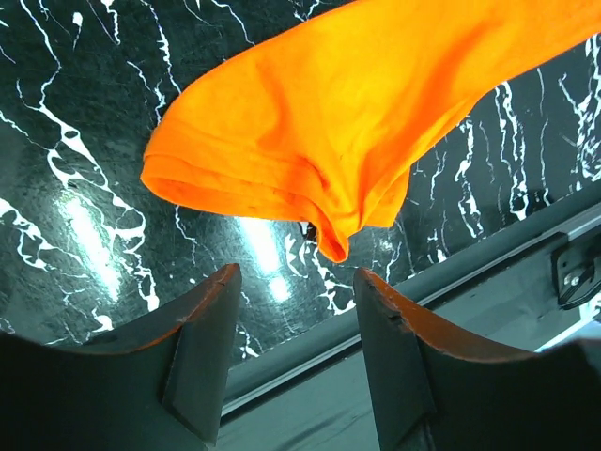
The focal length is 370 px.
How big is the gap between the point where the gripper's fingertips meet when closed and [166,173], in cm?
11.4

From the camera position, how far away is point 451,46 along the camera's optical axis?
25.8 cm

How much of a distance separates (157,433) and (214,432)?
0.05 m

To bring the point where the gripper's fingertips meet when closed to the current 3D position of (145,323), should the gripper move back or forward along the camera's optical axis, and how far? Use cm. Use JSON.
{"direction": "back", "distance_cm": 6.3}

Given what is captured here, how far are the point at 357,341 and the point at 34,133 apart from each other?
11.35 inches

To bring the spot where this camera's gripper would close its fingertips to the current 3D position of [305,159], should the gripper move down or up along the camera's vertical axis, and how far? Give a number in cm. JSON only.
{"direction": "up", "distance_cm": 6.7}

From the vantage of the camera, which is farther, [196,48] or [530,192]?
[530,192]

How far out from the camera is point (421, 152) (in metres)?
0.27

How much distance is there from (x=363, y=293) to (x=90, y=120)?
7.75 inches

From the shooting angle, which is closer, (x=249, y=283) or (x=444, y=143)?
(x=249, y=283)

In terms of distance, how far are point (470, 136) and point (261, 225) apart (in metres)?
0.20

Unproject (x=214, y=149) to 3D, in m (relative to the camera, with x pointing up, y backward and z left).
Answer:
(0.051, -0.234, 0.056)

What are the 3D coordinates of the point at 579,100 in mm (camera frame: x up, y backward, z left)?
(130, -366, -281)

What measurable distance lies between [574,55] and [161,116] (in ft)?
1.26

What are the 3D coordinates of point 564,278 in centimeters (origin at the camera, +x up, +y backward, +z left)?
(-5.5, -39.8, -28.9)

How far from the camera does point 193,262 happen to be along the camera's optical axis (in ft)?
0.85

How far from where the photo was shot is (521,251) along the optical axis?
39.2 cm

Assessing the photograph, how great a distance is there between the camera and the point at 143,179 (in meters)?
0.21

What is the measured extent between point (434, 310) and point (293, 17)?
0.28m

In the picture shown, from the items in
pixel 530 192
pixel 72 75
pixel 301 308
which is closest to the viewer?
pixel 72 75

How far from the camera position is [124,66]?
0.22m

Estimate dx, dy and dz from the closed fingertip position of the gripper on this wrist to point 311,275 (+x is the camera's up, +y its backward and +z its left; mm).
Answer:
(-18, -147, -10)

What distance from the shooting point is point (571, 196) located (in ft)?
1.28

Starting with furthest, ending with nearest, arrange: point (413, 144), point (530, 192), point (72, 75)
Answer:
point (530, 192) > point (413, 144) > point (72, 75)

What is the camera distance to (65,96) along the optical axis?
214mm

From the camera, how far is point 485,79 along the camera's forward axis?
0.27 meters

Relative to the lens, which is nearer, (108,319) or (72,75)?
(72,75)
